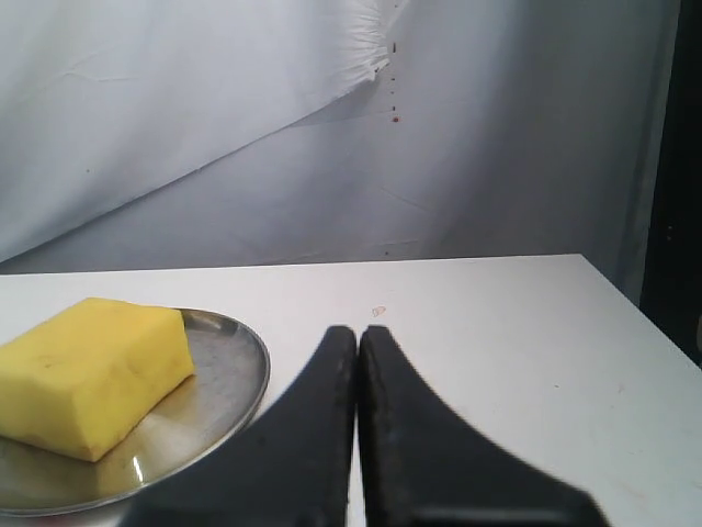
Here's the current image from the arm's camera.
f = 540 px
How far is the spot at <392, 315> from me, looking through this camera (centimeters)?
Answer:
57.2 cm
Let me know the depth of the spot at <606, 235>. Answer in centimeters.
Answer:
92.3 cm
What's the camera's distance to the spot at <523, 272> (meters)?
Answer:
0.657 m
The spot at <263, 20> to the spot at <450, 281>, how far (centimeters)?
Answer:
43.8 cm
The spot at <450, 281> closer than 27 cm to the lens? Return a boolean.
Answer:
False
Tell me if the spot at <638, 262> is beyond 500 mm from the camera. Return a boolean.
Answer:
True
